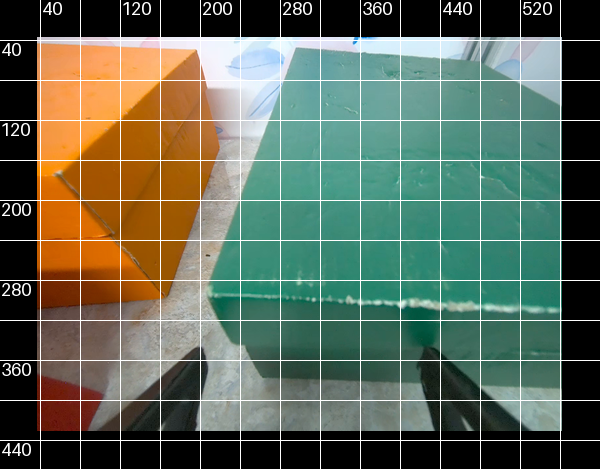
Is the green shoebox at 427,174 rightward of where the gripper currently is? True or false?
True
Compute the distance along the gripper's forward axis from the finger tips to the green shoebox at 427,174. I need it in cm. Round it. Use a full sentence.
The fingertips would draw even with the green shoebox at 427,174 after a forward move of 6 cm.
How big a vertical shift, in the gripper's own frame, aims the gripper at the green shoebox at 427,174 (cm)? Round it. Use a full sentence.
The up/down move of the end effector in its own frame that lines it up with the green shoebox at 427,174 is 6 cm up.
